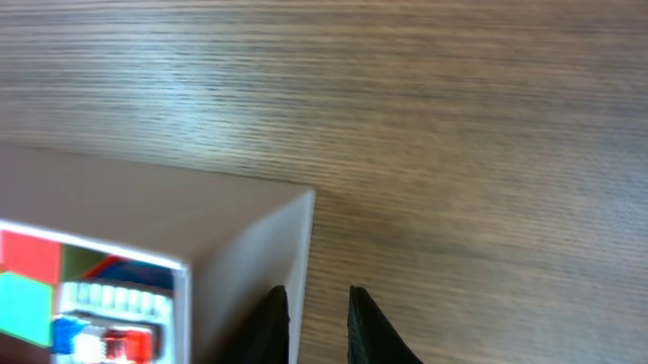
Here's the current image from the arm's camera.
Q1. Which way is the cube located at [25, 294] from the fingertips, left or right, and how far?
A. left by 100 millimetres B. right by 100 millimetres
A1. A

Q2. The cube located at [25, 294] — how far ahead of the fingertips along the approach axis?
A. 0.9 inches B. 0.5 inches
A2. B

